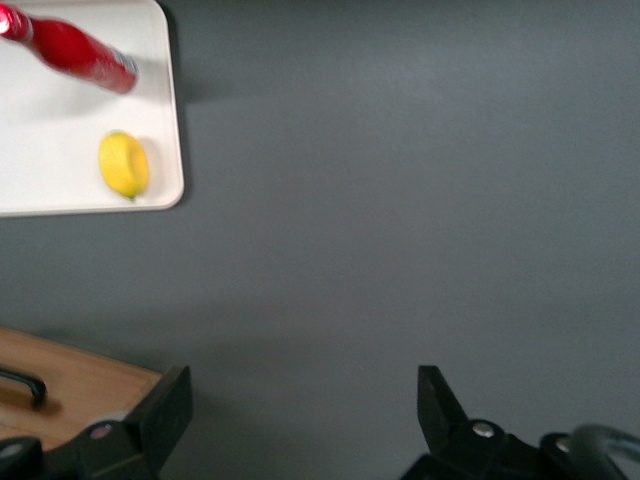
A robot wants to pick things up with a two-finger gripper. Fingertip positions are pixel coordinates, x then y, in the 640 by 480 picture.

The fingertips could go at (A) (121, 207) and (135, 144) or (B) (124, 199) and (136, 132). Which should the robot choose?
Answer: B

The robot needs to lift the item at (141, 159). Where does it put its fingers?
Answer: [[95, 170], [158, 164]]

